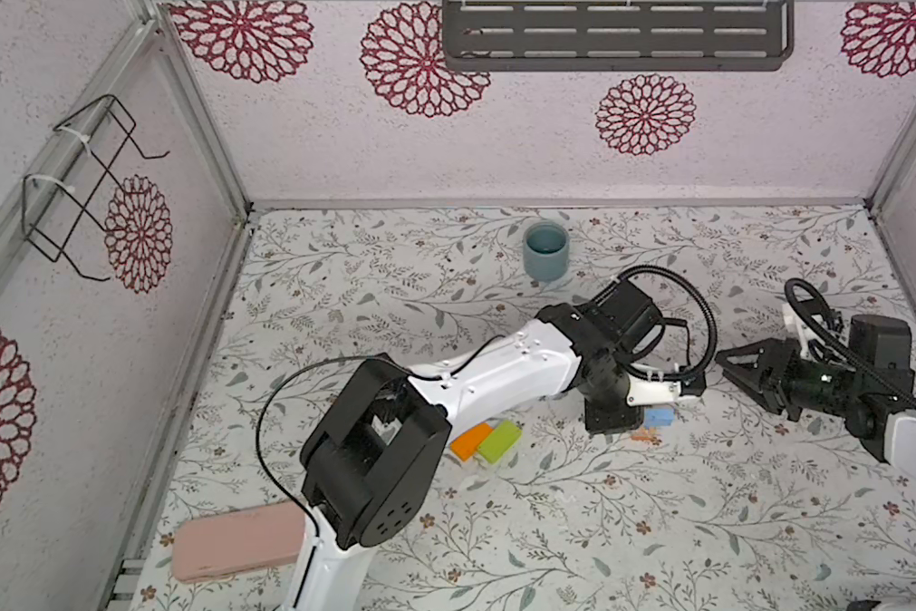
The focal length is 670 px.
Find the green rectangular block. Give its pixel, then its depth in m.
(503, 436), 0.953 m
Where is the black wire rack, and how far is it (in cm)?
(59, 205), 76.3 cm
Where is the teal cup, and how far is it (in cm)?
(546, 252), 109.2 cm
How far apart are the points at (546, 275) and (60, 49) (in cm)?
72.1
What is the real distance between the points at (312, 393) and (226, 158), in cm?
47.3
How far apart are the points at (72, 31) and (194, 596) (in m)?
0.704
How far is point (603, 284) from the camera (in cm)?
112.9
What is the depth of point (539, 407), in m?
0.985
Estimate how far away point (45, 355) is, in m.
0.790
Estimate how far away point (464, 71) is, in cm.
108.4
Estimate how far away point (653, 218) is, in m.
1.232
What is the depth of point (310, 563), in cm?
57.4
